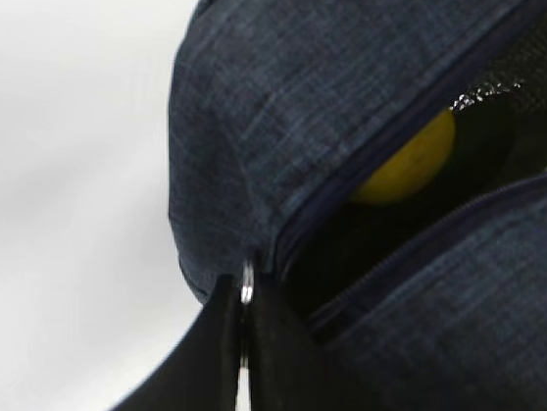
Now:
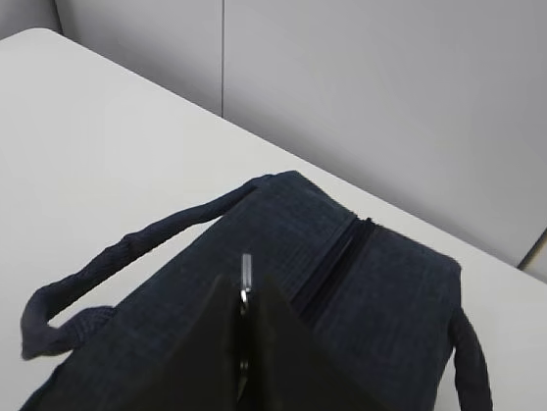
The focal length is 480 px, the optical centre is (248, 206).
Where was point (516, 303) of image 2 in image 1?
out of view
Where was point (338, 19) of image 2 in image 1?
out of view
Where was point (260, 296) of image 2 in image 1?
on the gripper
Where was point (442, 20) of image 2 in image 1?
out of view
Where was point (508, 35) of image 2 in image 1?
out of view
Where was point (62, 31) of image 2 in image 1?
out of view
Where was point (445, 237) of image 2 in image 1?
out of view
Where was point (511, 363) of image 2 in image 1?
out of view
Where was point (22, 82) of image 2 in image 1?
out of view
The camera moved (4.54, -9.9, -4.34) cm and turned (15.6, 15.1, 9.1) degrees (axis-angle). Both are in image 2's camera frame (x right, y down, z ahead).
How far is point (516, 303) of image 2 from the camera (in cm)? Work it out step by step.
In image 1: out of view, so can't triangulate
Depth ~ 43.3 cm
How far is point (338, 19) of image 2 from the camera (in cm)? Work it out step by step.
In image 1: out of view, so can't triangulate
Depth ~ 45.6 cm
